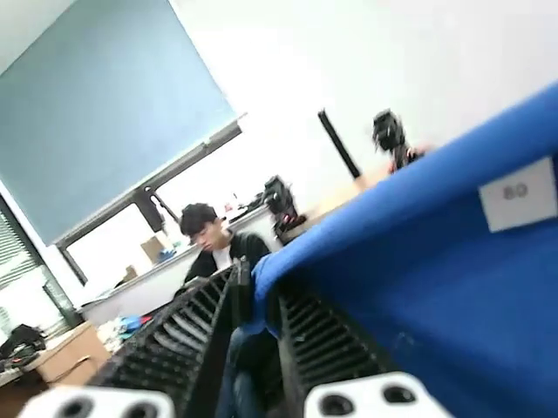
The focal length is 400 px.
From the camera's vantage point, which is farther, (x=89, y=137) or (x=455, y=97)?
(x=89, y=137)

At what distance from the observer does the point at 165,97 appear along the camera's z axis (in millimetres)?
2143

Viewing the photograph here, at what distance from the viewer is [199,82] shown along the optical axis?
6.813ft

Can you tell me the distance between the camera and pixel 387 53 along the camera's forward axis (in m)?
1.741

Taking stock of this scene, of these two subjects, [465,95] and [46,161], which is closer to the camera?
[465,95]

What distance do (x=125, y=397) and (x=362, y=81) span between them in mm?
1895

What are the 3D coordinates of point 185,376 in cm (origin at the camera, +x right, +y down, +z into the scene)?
(-1.7, 3.6, 8.3)

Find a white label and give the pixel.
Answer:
(516,193)

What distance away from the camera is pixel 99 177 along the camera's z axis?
93.04 inches

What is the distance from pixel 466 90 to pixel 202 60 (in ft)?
4.103

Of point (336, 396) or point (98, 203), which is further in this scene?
point (98, 203)

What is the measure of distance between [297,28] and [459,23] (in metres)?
0.687

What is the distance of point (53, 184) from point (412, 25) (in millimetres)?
2175

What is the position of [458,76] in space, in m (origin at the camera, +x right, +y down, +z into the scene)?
(0.796, -0.536, 1.667)

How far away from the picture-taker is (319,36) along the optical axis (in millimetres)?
1822

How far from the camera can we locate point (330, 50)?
1.825 m

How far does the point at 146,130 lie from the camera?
221.7 cm

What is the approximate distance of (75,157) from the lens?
236.9 cm
